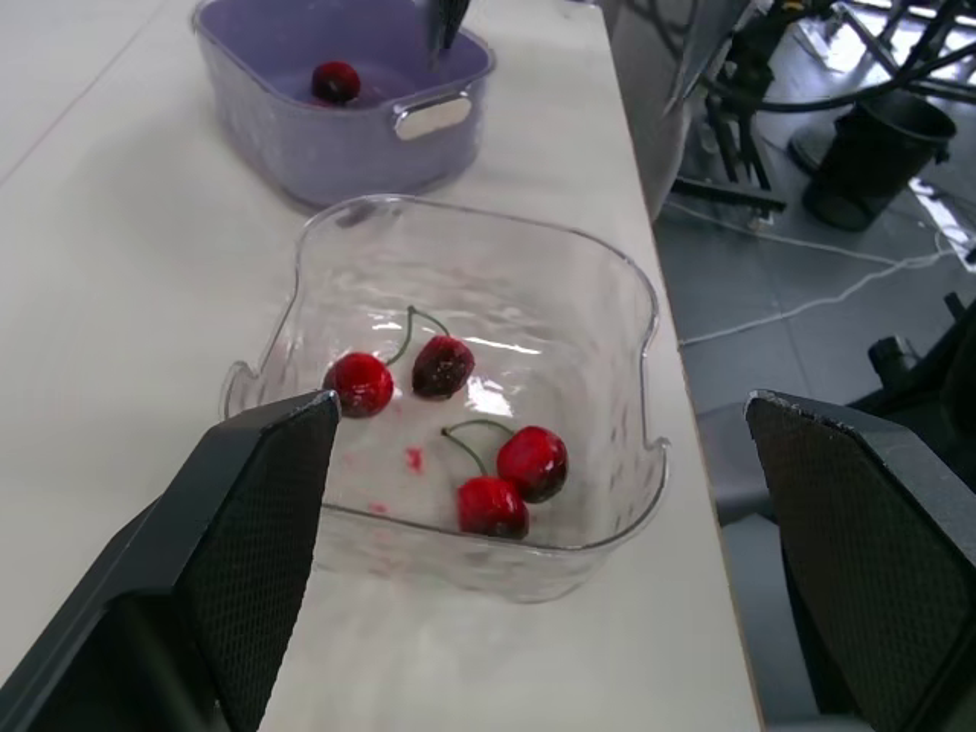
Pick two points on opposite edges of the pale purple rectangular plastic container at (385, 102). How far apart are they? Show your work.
Actual size ~ 15.8 cm
Edges: (217, 102), (482, 102)
Size in the image = 482 - 217 = 265 px
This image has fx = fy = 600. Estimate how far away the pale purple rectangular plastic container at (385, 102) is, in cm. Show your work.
Distance = focal length * actual size / size in the image = 600 * 15.8 / 265 = 35.8 cm
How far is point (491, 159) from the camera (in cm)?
42.4
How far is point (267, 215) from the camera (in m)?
0.347
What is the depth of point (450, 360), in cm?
27.8
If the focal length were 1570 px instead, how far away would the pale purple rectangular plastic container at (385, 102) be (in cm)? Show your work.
Distance = focal length * actual size / size in the image = 1570 * 15.8 / 265 = 93.6 cm
